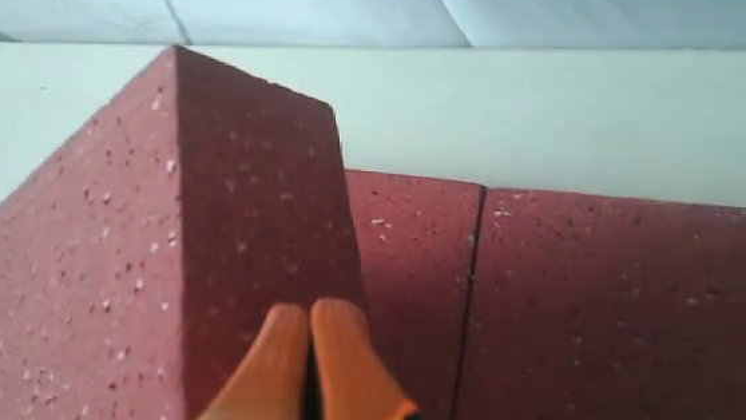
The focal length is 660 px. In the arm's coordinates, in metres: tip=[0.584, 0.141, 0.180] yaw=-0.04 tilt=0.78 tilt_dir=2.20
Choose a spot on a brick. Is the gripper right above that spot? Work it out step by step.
Brick: pixel (604, 373)
Spot straight below the gripper: (522, 343)
Error right in the picture ≈ 0.028 m
Error up in the picture ≈ -0.010 m
Picture right, in the arm's axes = (cos(yaw), sin(yaw)) = (cos(-0.04), sin(-0.04)) = (0.999, -0.040)
Picture up, in the arm's axes = (-sin(yaw), cos(yaw)) = (0.040, 0.999)
Move = error right × picture right + error up × picture up = 0.028 × (0.999, -0.040) + (-0.010) × (0.040, 0.999) = (0.028, -0.011) m
New position = tip + move = (0.584, 0.141) + (0.028, -0.011) = (0.612, 0.130) m
Length of the move = √(0.028² + (-0.011)²) = 0.030 m
Lined up (within 0.02 m)? 0.030 ≥ 0.02, so no
